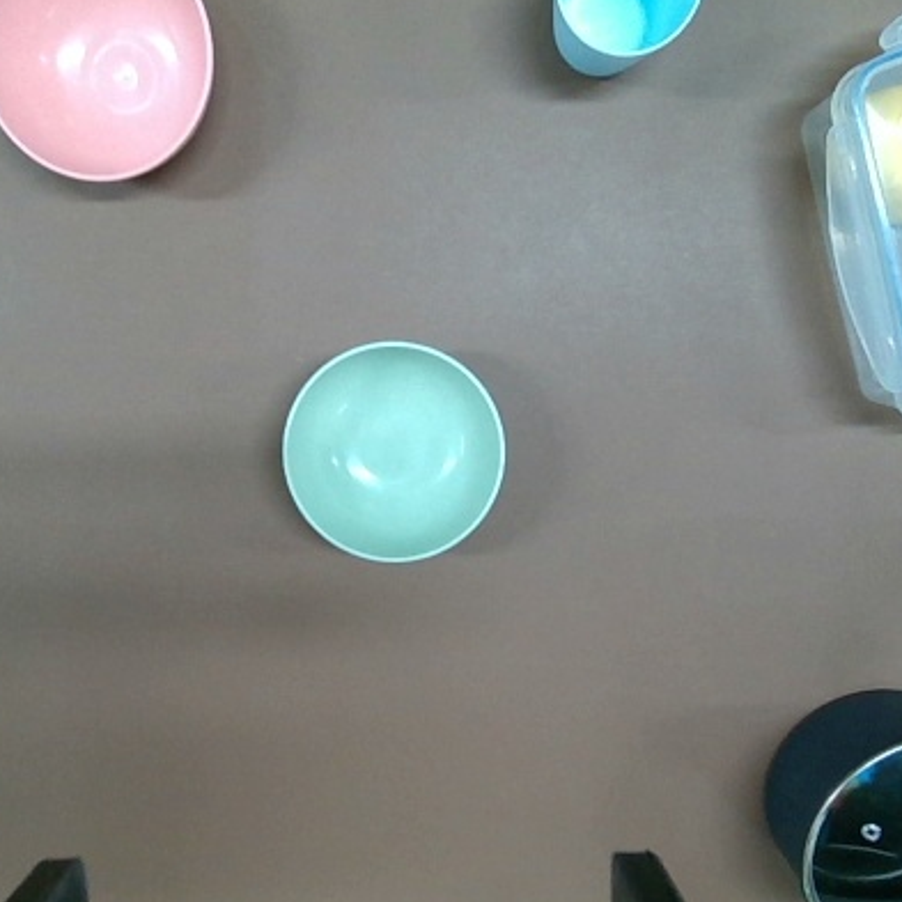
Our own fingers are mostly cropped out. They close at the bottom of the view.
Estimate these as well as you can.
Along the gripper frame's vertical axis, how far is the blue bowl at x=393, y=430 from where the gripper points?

8 centimetres up

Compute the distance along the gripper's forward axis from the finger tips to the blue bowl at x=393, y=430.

43 centimetres

